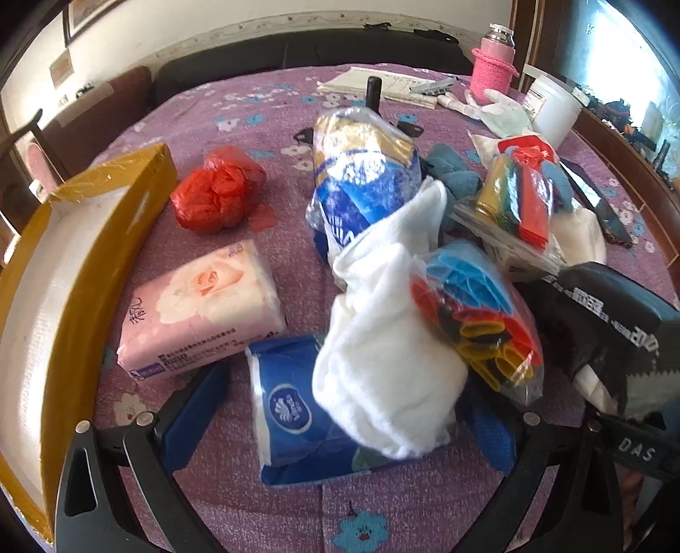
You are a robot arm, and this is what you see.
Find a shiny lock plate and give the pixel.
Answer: There isn't a shiny lock plate in this view.
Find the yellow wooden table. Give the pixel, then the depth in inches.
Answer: I can't tell, because I don't see any yellow wooden table.
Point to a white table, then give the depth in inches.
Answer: The camera can't see the white table from here.
